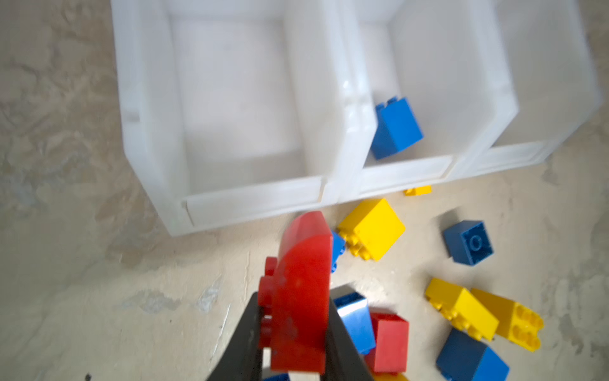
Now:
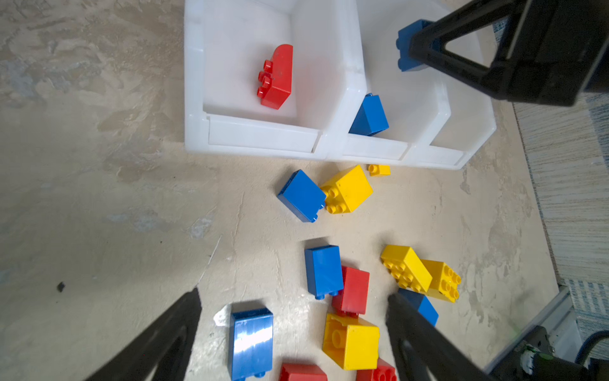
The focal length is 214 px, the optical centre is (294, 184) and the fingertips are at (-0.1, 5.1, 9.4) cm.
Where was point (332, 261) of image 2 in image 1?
[359, 316]
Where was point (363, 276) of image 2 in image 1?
[401, 329]
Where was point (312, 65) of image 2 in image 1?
[309, 91]
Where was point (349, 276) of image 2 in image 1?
[382, 332]
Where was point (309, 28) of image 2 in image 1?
[302, 40]
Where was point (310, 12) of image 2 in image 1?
[300, 19]
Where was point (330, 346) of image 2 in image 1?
out of view
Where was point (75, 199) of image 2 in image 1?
[86, 294]
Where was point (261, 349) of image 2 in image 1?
out of view
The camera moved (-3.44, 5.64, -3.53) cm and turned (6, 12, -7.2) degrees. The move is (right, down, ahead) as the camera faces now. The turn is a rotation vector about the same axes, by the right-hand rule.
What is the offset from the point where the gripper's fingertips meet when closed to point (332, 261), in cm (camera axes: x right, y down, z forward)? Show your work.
Same point in image 1: (359, 316)
Lens distortion: small
With the camera's turn undone = (359, 316) rotated by (-6, -12, 7.2) degrees = (297, 349)
Parallax in y = 349 - 261 = 88 px
Pixels from centre = 349 - 184 = 165 px
Depth = (focal length × move down - pixels from centre × move ahead) / parallax = (214 × 5.64 - 165 × (-3.53)) / 88 = (1206.96 - (-582.45)) / 88 = 1789.41 / 88 = 20.3 cm
Right of the camera ≈ 3.6 cm
Down from the camera ≈ 6.8 cm
From the fingertips = (right, down, depth) - fingertips = (3.6, 6.8, 20.3) - (-0.1, 5.1, 9.4) = (3.7, 1.7, 10.9) cm
Would the fingertips close on that exact spot? no
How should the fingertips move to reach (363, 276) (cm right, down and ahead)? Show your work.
Same point in image 1: (401, 329)
Lens distortion: small
With the camera's turn undone = (401, 329) rotated by (-6, -12, 7.2) degrees = (336, 362)
Parallax in y = 362 - 276 = 86 px
Pixels from centre = 362 - 184 = 178 px
Depth = (focal length × move down - pixels from centre × move ahead) / parallax = (214 × 5.64 - 178 × (-3.53)) / 86 = (1206.96 - (-628.34)) / 86 = 1835.3 / 86 = 21.3 cm
Right of the camera ≈ 7.0 cm
Down from the camera ≈ 8.6 cm
From the fingertips = (right, down, depth) - fingertips = (7.0, 8.6, 21.3) - (-0.1, 5.1, 9.4) = (7.1, 3.5, 11.9) cm
Would the fingertips close on that exact spot? no
